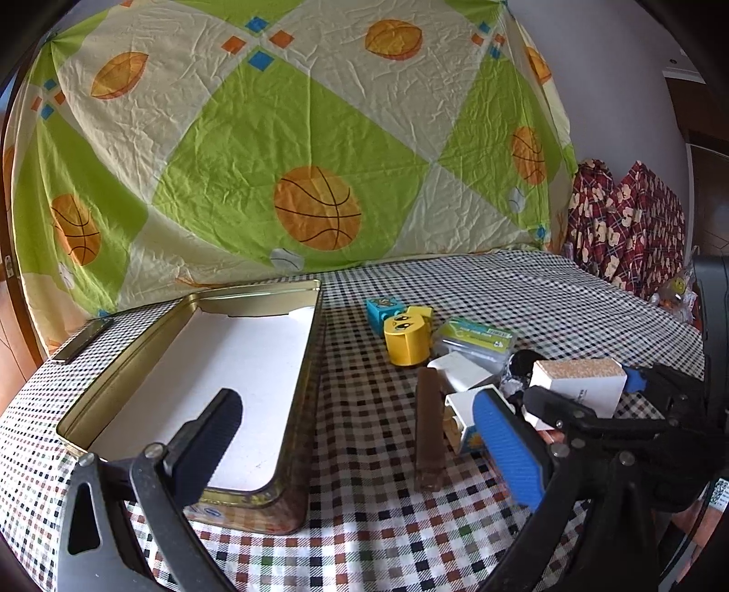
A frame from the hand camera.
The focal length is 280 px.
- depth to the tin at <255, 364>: 27 centimeters.
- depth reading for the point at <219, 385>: 24 centimeters.
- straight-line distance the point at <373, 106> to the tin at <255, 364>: 48 centimeters.
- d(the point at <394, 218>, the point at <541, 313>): 32 centimeters.
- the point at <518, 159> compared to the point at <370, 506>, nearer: The point at <370, 506>.
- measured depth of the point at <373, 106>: 42 centimeters.
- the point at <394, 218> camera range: 52 centimeters.
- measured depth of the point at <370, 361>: 27 centimeters.
